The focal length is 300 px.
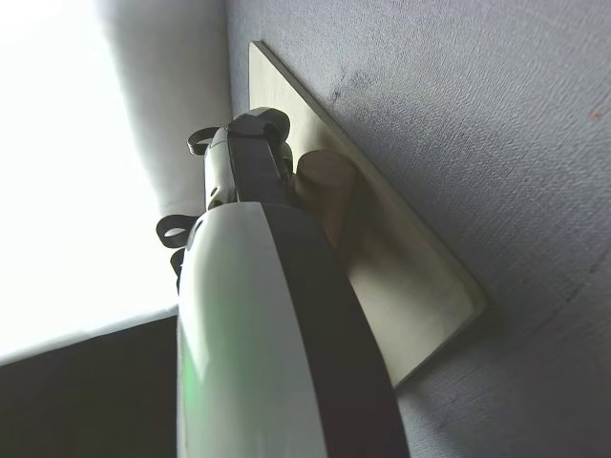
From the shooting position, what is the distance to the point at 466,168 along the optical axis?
9.4 centimetres

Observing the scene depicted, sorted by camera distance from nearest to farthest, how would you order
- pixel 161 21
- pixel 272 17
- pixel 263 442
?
1. pixel 263 442
2. pixel 272 17
3. pixel 161 21

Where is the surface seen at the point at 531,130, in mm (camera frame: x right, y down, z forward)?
(55, -32, 75)

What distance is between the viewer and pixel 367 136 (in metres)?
0.135

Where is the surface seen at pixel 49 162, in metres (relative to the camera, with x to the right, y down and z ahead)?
(-0.277, -0.095, 0.299)

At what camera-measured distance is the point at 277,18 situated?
0.590 ft

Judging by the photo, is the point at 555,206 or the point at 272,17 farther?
the point at 272,17

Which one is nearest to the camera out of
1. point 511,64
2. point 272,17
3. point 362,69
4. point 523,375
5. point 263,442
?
point 263,442

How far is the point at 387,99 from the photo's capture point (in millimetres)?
117

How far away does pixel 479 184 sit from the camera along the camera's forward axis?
92 mm

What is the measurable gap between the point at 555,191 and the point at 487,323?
0.050m

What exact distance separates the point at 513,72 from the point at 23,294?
561mm

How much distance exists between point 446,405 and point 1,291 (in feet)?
1.748

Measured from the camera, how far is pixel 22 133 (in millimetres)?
272

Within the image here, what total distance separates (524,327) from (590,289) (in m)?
0.024

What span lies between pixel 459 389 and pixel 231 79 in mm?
321

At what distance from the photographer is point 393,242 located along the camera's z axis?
0.422ft

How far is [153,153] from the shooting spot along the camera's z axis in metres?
0.331

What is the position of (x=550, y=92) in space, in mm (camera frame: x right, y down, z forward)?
(55, -38, 68)

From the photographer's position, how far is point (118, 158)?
1.057 ft

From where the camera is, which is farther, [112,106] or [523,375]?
[112,106]

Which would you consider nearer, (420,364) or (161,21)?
(420,364)

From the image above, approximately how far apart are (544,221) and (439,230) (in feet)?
0.121
